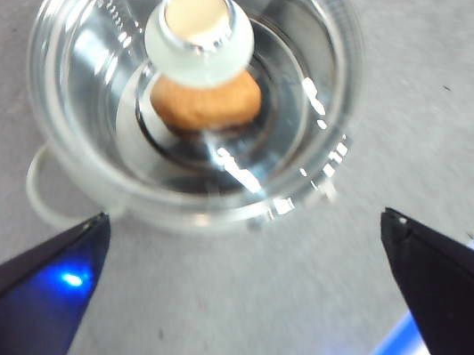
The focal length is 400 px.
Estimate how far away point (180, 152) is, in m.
0.374
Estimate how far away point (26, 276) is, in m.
0.089
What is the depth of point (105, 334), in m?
0.379
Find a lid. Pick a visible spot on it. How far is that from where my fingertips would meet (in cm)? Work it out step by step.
Where the fingertips would meet: pixel (246, 223), depth ≈ 13.3 cm
Lid: pixel (312, 61), depth ≈ 36.0 cm
Forward = object depth - fingertip depth = 36.0 - 13.3 = 22.7 cm
Right of the fingertips ≈ 5.9 cm
Down from the fingertips ≈ -9.8 cm
Straight-line distance = √(forward² + right² + down²) = √(22.7² + 5.9² + (-9.8)²) = 25.4 cm
